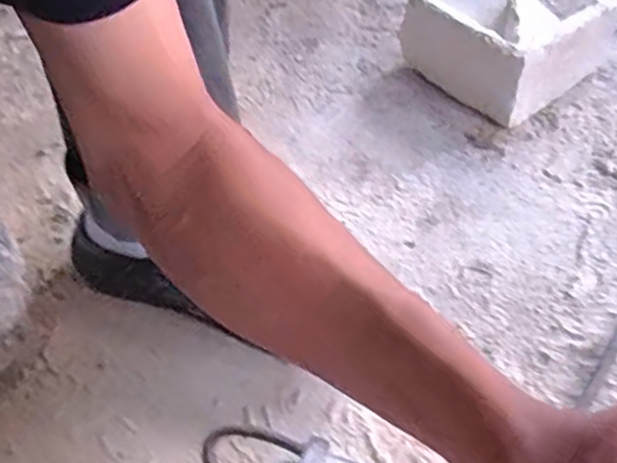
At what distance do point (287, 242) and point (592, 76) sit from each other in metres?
0.646

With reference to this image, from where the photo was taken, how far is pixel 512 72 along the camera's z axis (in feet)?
2.174

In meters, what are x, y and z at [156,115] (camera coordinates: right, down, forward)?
(-0.070, -0.054, 0.315)

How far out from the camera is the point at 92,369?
56.1 cm

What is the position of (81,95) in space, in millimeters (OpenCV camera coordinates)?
(-106, -65, 321)

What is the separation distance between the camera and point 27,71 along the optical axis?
0.842m

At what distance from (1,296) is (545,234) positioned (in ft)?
1.582

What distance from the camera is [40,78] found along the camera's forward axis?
2.778 feet

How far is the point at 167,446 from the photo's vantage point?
52.2cm

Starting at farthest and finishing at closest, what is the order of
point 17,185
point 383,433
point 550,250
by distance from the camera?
1. point 17,185
2. point 550,250
3. point 383,433

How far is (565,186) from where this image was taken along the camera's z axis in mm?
669

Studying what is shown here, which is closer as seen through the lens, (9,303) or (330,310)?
(330,310)

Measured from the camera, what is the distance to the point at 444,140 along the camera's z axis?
71.3 centimetres

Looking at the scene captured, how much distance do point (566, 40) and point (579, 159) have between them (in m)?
0.132

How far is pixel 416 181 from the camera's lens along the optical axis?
672 millimetres

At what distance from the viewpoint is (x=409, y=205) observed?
2.132ft

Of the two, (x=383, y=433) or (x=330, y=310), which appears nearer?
(x=330, y=310)

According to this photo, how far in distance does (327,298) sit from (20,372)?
14.54 inches

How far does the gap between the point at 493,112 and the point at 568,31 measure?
0.390 ft

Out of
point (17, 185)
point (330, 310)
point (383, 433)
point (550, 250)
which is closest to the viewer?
point (330, 310)

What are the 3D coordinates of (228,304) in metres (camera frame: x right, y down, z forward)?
(-0.037, 0.034, 0.321)

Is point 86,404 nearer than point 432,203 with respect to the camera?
Yes

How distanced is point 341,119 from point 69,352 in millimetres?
363
